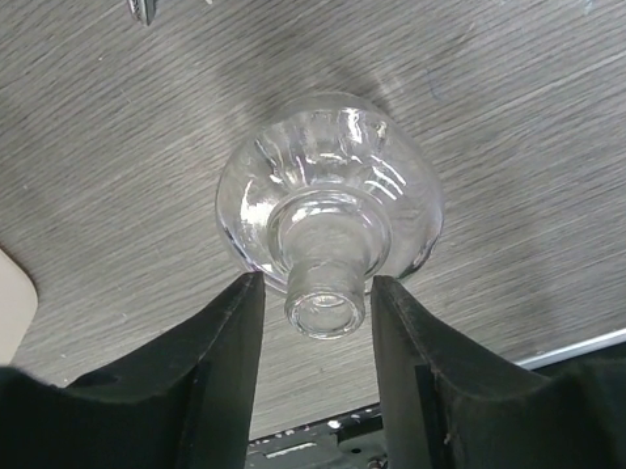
A string stretched from the point at (499, 288) to the point at (411, 468) would measure 19.0 centimetres.
From where the picture was taken, the point at (83, 446) is about 4.7 centimetres away.
Measured from the camera, the farther of the point at (410, 210) and the point at (224, 392) is the point at (410, 210).
The depth of the point at (499, 288) is 25.6 centimetres.
Relative to the camera, the point at (455, 33) sits at a depth of 18.1 centimetres.
The straight-line distance between the point at (410, 210) and the point at (524, 11) is 8.4 centimetres.
Between the point at (411, 468) and the point at (524, 11), the more distant from the lens is the point at (524, 11).
